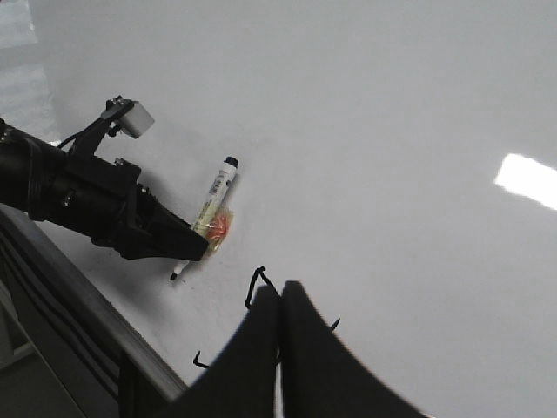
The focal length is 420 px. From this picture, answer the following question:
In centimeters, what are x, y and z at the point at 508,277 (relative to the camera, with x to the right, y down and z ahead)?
(16.7, 5.7, 31.6)

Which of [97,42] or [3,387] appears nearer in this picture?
[97,42]

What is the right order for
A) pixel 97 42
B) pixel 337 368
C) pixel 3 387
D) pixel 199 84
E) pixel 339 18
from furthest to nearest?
pixel 3 387 > pixel 97 42 > pixel 199 84 > pixel 339 18 > pixel 337 368

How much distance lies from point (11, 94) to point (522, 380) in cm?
70.6

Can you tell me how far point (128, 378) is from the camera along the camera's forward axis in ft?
1.90

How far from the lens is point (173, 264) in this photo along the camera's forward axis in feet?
1.42

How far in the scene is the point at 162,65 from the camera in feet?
1.74

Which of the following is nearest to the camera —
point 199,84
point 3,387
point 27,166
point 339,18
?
point 27,166

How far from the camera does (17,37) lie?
67.0 cm

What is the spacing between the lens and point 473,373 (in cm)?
30.6

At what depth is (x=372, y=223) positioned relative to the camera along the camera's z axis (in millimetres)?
369

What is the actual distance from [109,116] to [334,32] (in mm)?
247

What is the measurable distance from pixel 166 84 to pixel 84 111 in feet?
0.41

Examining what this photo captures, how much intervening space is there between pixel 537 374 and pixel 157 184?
38.5 centimetres

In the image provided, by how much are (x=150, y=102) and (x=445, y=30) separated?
33.5cm

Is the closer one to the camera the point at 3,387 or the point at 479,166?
the point at 479,166

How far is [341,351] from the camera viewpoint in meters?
0.08

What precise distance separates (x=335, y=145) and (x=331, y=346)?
33.9cm

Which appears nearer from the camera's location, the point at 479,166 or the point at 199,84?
the point at 479,166

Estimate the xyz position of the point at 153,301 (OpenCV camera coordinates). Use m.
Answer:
(-0.128, 0.101, 0.425)

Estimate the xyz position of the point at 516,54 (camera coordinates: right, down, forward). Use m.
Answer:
(0.199, -0.123, 0.365)

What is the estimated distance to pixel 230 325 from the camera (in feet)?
1.27

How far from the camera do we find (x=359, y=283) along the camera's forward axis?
35.6 cm
